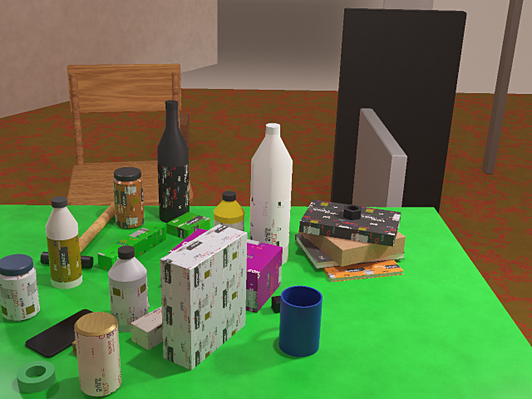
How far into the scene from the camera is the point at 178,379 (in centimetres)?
112.1

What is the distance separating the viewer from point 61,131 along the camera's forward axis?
14.914 feet

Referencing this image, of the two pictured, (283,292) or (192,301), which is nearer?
(192,301)

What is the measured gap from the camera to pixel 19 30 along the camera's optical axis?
15.594 feet

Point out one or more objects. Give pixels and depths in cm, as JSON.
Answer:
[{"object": "mug", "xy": [300, 321], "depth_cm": 115.9}, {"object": "phone", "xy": [56, 337], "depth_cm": 120.8}]

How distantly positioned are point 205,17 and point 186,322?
5664 millimetres

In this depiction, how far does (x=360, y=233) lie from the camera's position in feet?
4.79

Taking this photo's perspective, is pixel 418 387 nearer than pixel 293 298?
Yes

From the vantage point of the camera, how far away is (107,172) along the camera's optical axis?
2.59m

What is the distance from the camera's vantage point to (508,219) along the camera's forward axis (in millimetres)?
3417

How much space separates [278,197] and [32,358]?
1.884ft

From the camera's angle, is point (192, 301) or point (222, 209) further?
point (222, 209)

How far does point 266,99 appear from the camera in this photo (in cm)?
550.0

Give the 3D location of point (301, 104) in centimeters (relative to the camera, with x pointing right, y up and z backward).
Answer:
(28.2, 76.0, -538.7)

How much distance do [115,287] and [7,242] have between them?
484 millimetres

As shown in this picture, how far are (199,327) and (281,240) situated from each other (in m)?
0.39

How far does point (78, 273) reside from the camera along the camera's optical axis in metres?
1.39

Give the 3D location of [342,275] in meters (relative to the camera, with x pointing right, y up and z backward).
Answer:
(0.163, -0.163, -1.443)
